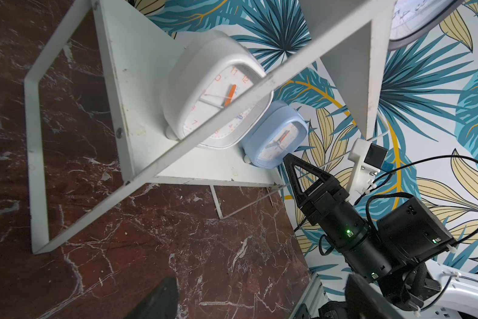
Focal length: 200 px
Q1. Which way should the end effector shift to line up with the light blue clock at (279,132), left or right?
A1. right

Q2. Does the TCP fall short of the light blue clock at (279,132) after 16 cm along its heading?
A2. yes

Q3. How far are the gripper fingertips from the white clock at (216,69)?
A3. 13.4 cm

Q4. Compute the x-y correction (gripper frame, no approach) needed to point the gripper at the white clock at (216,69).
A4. left 3.3 cm, up 8.1 cm

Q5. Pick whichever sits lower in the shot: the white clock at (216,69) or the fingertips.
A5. the fingertips

